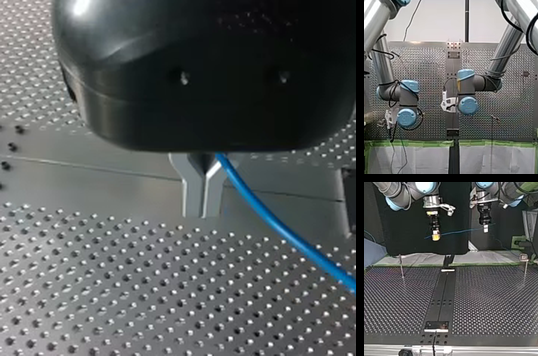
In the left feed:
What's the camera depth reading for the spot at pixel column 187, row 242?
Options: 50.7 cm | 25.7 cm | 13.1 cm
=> 50.7 cm
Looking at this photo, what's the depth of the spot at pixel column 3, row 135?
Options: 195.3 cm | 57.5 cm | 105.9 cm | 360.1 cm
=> 57.5 cm
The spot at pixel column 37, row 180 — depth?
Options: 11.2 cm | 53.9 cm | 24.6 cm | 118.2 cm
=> 53.9 cm
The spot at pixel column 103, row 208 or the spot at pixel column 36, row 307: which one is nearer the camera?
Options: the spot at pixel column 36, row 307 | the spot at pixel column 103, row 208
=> the spot at pixel column 36, row 307
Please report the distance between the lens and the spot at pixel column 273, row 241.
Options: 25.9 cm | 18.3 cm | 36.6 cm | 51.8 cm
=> 51.8 cm
